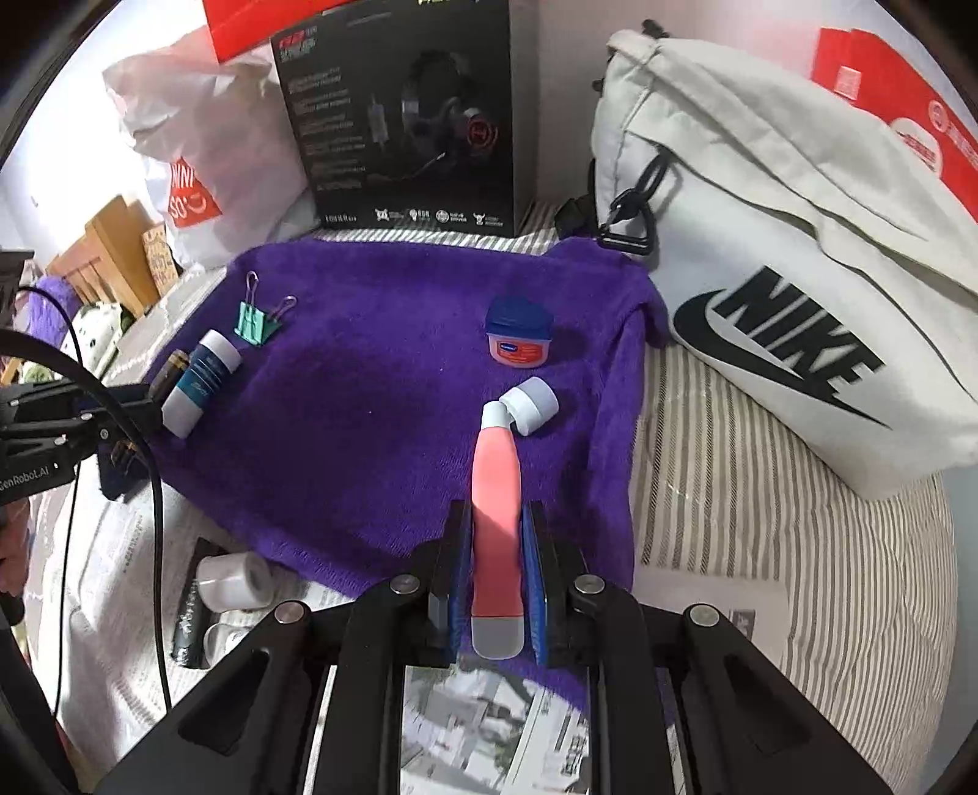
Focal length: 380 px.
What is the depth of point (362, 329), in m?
0.241
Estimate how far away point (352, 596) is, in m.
0.121
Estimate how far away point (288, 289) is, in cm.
27.0
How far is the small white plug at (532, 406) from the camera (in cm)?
17.4
